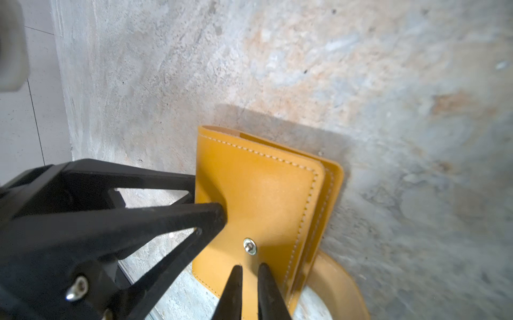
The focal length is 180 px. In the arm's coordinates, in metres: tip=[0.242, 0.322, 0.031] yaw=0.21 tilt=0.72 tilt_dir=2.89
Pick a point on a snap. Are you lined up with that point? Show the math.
Snap: at (249, 246)
Where the gripper would land if lowered straight down: (252, 269)
Error right in the image ≈ -0.002 m
Error up in the image ≈ 0.012 m
Image right, in the arm's axes = (cos(yaw), sin(yaw)) = (cos(0.21), sin(0.21)) = (0.978, 0.208)
Image up, in the arm's axes = (-sin(yaw), cos(yaw)) = (-0.208, 0.978)
Move = error right × image right + error up × image up = -0.002 × (0.978, 0.208) + 0.012 × (-0.208, 0.978) = (-0.004, 0.011) m
Goal = tip + move = (0.242, 0.322) + (-0.004, 0.011) = (0.238, 0.333) m
Distance to move = √((-0.004)² + 0.011²) = 0.012 m
Lined up (within 0.02 m)? 0.012 < 0.02, so yes
